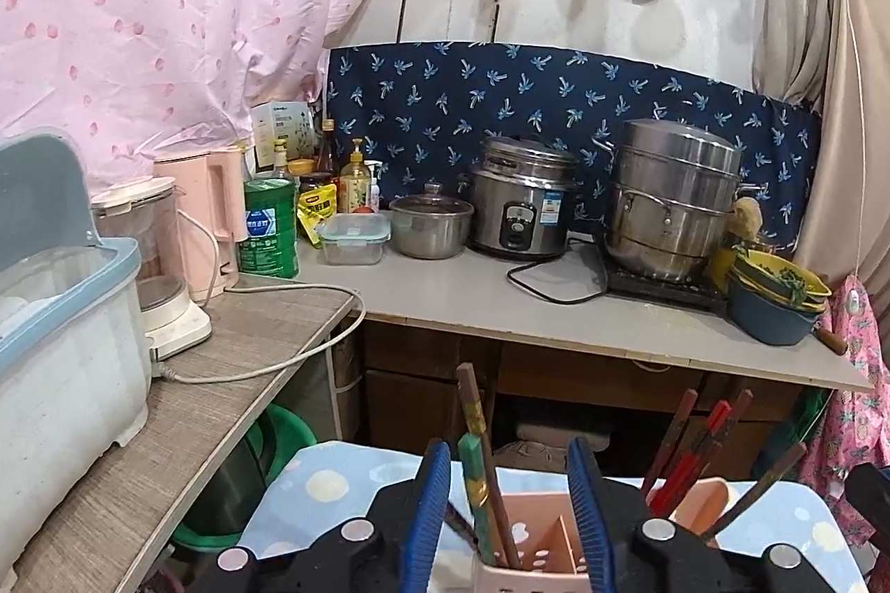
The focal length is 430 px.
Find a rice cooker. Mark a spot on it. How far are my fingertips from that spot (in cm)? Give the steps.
Where the fingertips would meet: pixel (506, 447), depth ≈ 13.1 cm
Rice cooker: pixel (523, 187), depth ≈ 87.5 cm
Forward = object depth - fingertip depth = 87.5 - 13.1 = 74.4 cm
Right of the fingertips ≈ 3.5 cm
Down from the fingertips ≈ -35.0 cm
Total distance = sqrt(forward^2 + right^2 + down^2) = sqrt(74.4^2 + 3.5^2 + (-35.0)^2) = 82.3 cm
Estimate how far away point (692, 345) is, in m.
0.724
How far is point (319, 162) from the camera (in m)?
0.973
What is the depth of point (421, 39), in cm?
103.2
